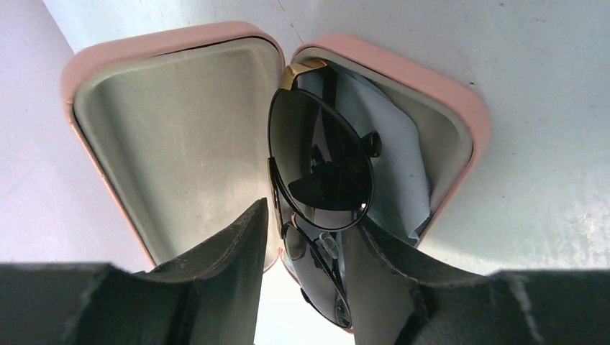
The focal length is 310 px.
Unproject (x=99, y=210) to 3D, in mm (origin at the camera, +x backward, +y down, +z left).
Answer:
(-498, 61, 337)

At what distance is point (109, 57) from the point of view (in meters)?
0.081

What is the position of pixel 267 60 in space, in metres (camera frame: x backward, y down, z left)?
(-0.109, -0.040, 0.014)

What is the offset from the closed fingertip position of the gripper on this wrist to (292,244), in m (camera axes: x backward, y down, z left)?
(-0.001, 0.018, 0.006)

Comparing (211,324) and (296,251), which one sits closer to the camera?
(211,324)

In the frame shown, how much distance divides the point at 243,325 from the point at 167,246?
0.064m

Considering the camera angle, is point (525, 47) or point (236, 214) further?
point (236, 214)

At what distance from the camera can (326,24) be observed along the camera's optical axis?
110 millimetres

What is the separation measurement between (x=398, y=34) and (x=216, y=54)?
5.7 centimetres

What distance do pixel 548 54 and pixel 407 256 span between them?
0.194 ft

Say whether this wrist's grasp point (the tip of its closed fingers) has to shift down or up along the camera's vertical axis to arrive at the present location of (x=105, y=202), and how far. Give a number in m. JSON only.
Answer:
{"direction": "down", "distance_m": 0.032}

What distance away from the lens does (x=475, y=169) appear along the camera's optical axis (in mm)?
97

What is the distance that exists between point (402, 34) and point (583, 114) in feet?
0.165

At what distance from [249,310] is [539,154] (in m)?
0.097

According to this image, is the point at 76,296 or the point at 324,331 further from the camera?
the point at 324,331

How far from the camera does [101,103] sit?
3.38 inches

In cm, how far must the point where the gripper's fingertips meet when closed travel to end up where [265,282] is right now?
18.6

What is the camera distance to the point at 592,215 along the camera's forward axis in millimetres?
80

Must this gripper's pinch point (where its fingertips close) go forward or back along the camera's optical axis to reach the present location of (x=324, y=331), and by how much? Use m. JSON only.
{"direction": "forward", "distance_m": 0.111}

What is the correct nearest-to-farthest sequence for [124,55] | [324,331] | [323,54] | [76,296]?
[76,296]
[124,55]
[323,54]
[324,331]

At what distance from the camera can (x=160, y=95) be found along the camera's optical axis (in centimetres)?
9.5

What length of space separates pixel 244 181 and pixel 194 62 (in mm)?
59

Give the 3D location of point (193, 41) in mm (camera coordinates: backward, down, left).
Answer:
(-91, -39, 34)

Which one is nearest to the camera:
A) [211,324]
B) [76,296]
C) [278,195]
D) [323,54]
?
[76,296]

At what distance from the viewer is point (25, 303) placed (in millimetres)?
31

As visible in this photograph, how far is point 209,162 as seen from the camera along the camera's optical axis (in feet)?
0.401

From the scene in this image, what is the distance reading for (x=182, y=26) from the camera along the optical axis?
7.20 inches
